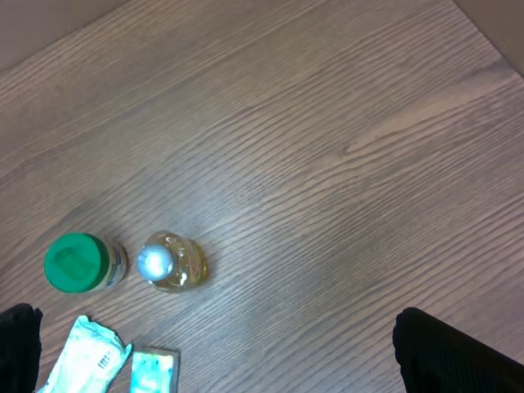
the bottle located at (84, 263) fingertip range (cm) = 33
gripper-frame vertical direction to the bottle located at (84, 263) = down
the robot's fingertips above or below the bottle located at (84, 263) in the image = below
